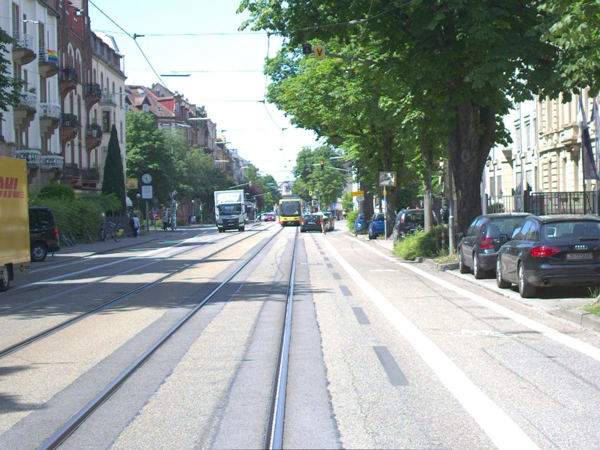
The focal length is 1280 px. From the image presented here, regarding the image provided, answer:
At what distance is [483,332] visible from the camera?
15941 millimetres

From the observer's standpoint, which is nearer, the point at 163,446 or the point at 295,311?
the point at 163,446

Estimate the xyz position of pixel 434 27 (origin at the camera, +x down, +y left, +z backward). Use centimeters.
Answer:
(-514, -352, -3372)

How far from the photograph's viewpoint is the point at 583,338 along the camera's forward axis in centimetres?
1537

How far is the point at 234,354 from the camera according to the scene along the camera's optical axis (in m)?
13.5

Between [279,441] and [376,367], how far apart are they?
369cm

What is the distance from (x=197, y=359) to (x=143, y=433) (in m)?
4.39

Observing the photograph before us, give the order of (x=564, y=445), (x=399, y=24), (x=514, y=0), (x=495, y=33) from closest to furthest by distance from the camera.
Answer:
1. (x=564, y=445)
2. (x=495, y=33)
3. (x=514, y=0)
4. (x=399, y=24)

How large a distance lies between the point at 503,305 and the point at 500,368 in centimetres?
837

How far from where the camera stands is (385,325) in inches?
654

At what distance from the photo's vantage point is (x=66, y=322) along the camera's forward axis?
1778 cm

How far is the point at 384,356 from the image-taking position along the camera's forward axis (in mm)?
13074

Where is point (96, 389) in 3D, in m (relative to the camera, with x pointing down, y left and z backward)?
(1.41, 1.77, -11.18)

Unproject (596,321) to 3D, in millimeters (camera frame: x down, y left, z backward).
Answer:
(1259, -3902, -16852)

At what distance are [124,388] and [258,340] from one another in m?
3.89

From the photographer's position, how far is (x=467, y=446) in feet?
26.7

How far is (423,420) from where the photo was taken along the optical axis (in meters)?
9.12

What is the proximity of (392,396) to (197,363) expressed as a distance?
9.98ft

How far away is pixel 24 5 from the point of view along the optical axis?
7707 centimetres

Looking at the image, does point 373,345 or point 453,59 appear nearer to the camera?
point 373,345

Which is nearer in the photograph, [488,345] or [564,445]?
[564,445]

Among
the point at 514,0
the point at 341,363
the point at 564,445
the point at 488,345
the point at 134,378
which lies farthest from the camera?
the point at 514,0

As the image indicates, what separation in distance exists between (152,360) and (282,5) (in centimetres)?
2935
